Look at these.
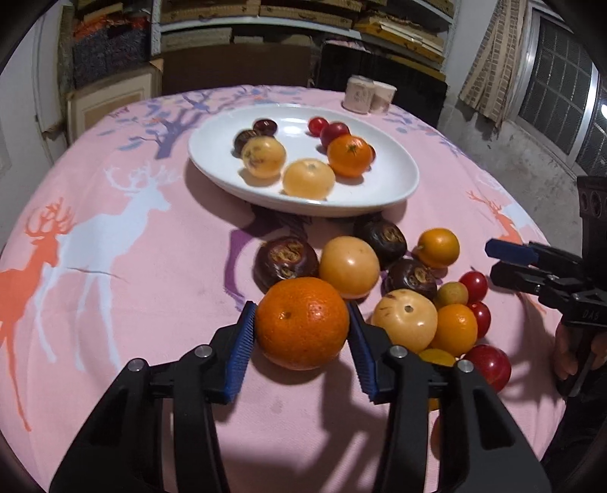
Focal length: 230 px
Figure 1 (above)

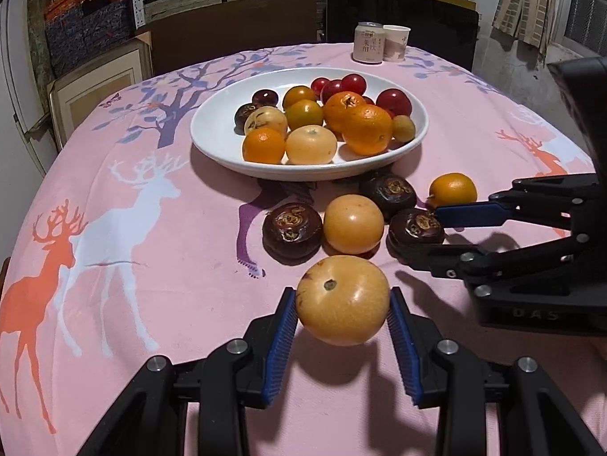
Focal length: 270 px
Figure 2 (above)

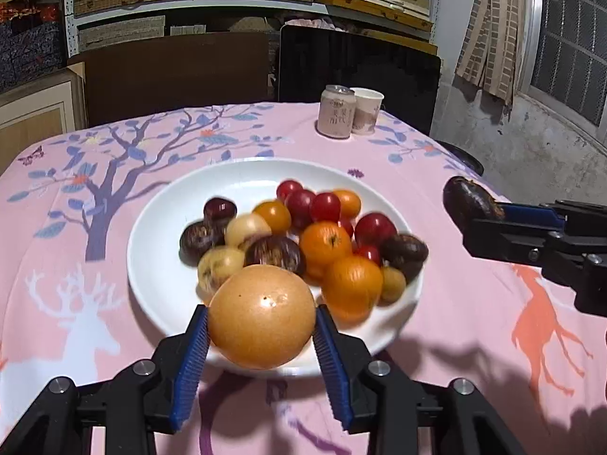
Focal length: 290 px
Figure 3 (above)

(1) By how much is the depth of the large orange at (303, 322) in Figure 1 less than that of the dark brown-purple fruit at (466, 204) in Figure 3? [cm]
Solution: 2.2 centimeters
